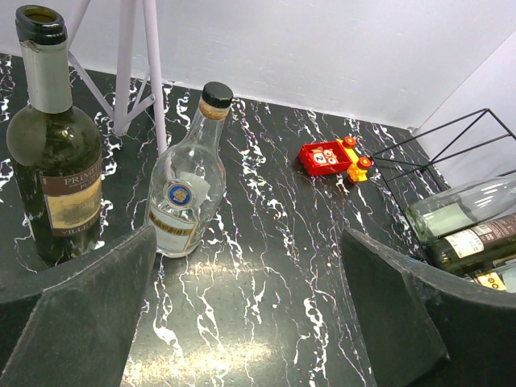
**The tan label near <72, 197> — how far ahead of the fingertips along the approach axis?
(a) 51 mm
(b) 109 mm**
b

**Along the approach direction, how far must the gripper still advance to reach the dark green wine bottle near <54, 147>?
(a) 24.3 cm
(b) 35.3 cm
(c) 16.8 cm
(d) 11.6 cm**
d

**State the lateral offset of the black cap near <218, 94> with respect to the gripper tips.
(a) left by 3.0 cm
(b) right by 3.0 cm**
a

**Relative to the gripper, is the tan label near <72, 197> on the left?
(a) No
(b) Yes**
b

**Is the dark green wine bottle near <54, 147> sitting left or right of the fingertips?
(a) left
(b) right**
a

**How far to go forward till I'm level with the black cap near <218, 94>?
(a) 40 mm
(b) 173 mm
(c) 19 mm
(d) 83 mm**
b

